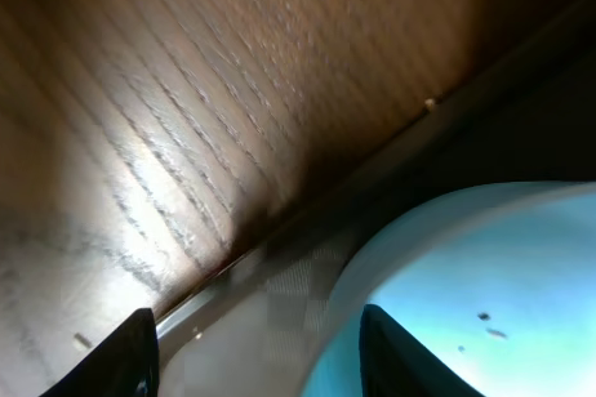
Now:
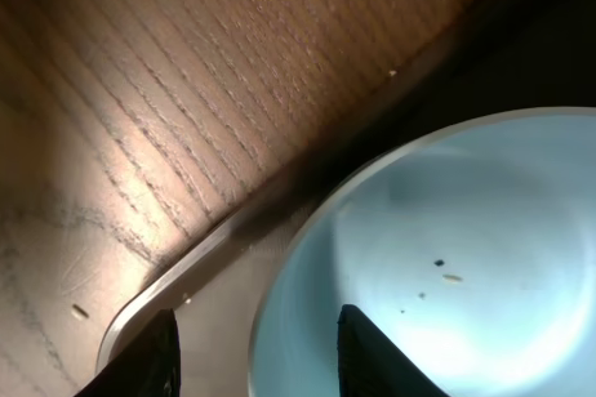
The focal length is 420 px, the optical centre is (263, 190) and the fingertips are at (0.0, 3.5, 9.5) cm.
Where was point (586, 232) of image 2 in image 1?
out of view
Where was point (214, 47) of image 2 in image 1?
[237, 68]
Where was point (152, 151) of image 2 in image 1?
[165, 176]
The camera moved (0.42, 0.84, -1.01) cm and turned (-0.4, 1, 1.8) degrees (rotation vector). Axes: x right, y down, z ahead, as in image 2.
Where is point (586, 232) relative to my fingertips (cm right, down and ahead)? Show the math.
In image 1: out of view, so can't triangulate
Depth ≈ 12.0 cm
Right of the camera ≈ 9.4 cm
Down from the camera ≈ 1.2 cm
Offset = (right, down, depth) − fingertips = (9.4, 1.2, 12.0) − (0.0, 3.5, 9.5) = (9.4, -2.3, 2.5) cm
Between the fingers? no
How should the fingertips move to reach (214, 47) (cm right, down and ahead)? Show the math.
In image 1: (237, 68)
Lens distortion: small
With the camera's turn undone = (237, 68) rotated by (0.4, -1, -1.8) degrees = (226, 66)
Disparity in y = 66 − 47 = 19 px
Pixels from centre = 66 − 190 = -124 px
Depth = (focal length × move down − pixels from centre × move ahead) ÷ disparity = (420 × 0.84 − (-124) × (-1.01)) ÷ 19 = (352.8 − 125.24) ÷ 19 = 227.56 ÷ 19 = 12.0 cm
Right of the camera = (x − centre x) × depth ÷ focal length = (214 − 263) × 12.0 ÷ 420 = -1.4 cm
Down from the camera = (y − centre y) × depth ÷ focal length = (47 − 190) × 12.0 ÷ 420 = -4.1 cm
Offset = (right, down, depth) − fingertips = (-1.4, -4.1, 12.0) − (0.0, 3.5, 9.5) = (-1.4, -7.6, 2.5) cm
Between the fingers? no
